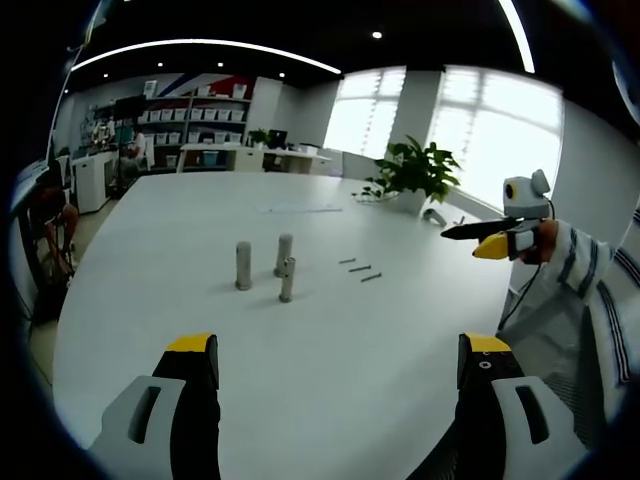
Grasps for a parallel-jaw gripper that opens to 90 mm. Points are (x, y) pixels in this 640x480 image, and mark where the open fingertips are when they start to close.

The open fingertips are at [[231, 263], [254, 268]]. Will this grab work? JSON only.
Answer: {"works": true}

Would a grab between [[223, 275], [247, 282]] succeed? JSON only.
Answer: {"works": false, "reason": "misses"}

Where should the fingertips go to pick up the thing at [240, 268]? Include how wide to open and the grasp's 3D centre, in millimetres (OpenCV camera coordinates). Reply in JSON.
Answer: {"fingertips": [[228, 264], [258, 265]], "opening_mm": 41, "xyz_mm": [-120, 27, 260]}

